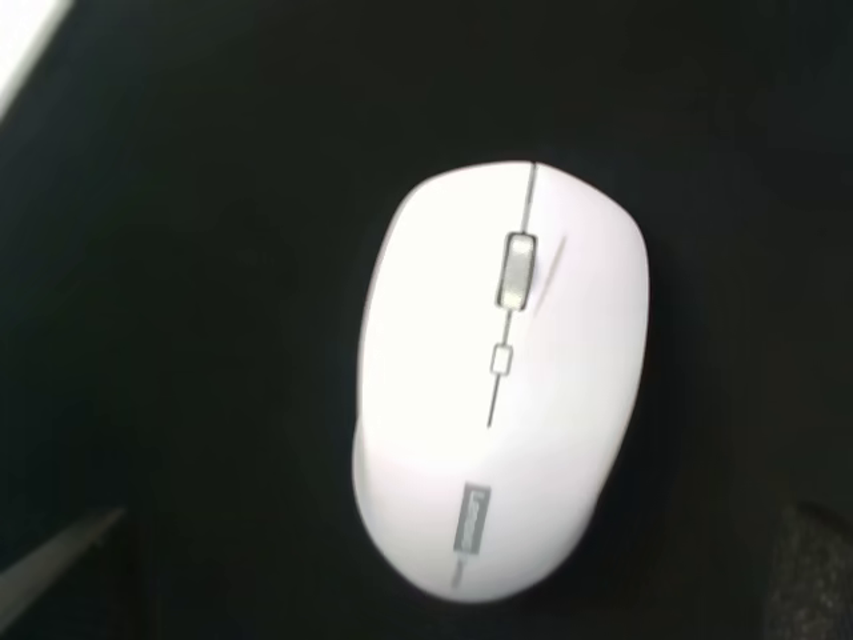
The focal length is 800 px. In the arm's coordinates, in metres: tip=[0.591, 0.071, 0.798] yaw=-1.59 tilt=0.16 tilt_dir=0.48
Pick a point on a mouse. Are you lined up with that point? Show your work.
Mouse: at (500, 382)
Spot straight below the gripper: (461, 434)
Error right in the image ~ 0.007 m
Error up in the image ~ 0.010 m
Image right, in the arm's axes = (cos(yaw), sin(yaw)) = (cos(-1.59), sin(-1.59)) = (-0.019, -1.000)
Image up, in the arm's axes = (-sin(yaw), cos(yaw)) = (1.000, -0.019)
Move = error right * image right + error up * image up = 0.007 * (-0.019, -1.000) + 0.010 * (1.000, -0.019) = (0.010, -0.007) m
Target = tip + move = (0.591, 0.071) + (0.010, -0.007) = (0.601, 0.064) m
Length of the move = sqrt(0.010**2 + (-0.007)**2) = 0.012 m
Lined up (within 0.02 m)? 0.012 < 0.02, so yes
